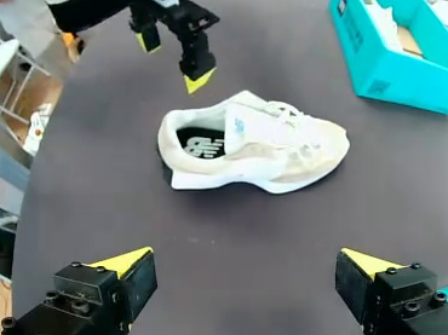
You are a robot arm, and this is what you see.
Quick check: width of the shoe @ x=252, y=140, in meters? That'd be about 0.120 m.
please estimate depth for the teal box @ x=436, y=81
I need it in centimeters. 41.1 cm or so.
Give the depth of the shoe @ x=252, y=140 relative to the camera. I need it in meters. Close to 0.309 m.
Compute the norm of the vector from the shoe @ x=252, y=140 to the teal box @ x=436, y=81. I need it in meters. It's about 0.430 m.
